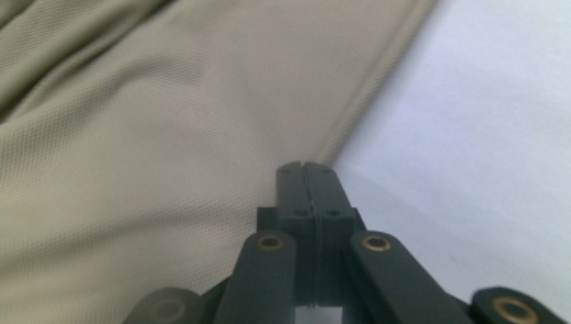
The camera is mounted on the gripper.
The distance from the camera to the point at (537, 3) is 15.3 centimeters.
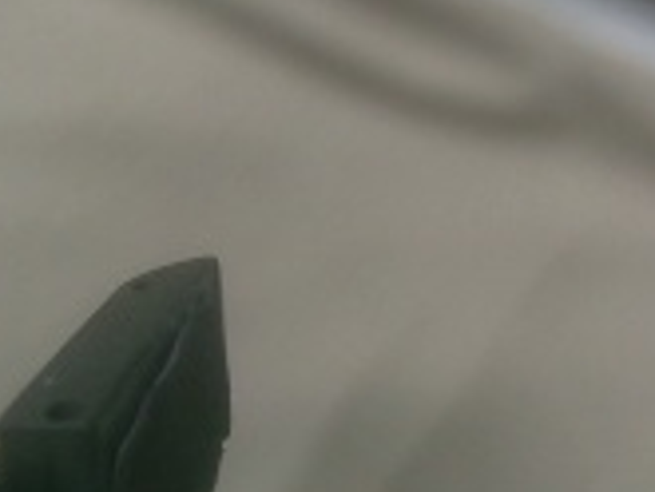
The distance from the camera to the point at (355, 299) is 14.9 centimeters.
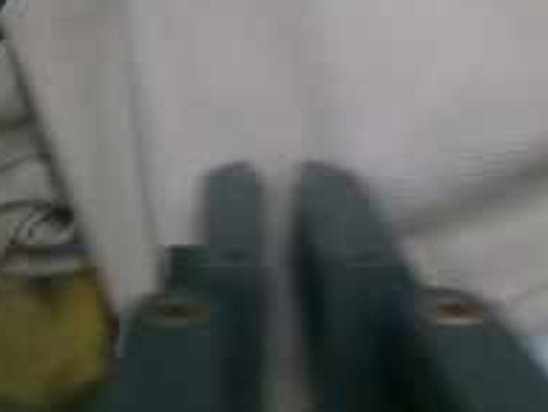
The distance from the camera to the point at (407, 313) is 6.9 centimeters.
